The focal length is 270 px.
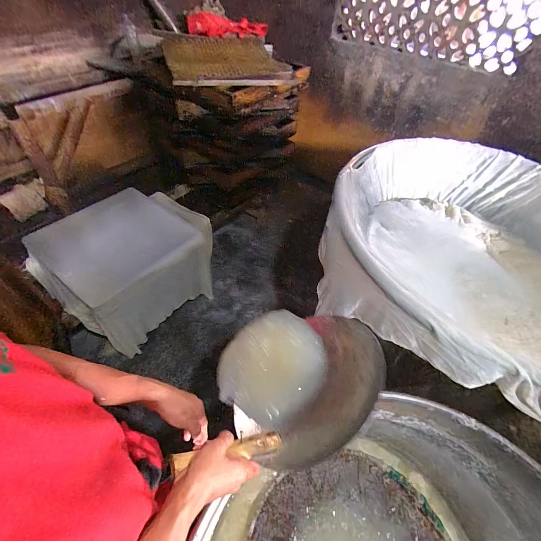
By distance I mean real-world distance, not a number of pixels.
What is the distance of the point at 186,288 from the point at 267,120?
96.4 cm

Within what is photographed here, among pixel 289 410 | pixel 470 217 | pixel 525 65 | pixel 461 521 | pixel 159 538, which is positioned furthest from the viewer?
pixel 525 65

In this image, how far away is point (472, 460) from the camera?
65.2cm

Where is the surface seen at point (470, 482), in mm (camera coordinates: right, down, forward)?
(524, 556, 710)

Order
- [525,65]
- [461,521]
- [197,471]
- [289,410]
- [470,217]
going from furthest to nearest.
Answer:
[525,65]
[470,217]
[461,521]
[289,410]
[197,471]

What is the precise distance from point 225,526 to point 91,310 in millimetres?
914

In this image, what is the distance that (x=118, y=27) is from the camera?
136.3 centimetres

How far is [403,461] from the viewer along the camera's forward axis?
895mm

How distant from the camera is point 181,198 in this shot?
180.8 centimetres

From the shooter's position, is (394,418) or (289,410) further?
(394,418)

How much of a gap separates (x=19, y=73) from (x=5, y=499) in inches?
77.65

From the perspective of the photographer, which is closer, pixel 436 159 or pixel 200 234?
pixel 436 159

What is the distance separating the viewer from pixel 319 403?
1.600 feet

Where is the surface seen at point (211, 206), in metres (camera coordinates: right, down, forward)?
(-0.388, -0.422, 1.780)

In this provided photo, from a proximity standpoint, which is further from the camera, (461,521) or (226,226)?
(226,226)

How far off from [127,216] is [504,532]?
71.72 inches

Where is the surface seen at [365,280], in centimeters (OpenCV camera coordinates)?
(23.6, 2.5, 67.2)

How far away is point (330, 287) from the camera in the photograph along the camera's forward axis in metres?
0.783

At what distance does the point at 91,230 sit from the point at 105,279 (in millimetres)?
279

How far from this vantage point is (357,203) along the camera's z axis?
2.939ft

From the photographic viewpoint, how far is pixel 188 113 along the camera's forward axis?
3.986 ft

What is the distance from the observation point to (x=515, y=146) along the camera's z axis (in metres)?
1.634

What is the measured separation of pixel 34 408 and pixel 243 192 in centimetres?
152.8
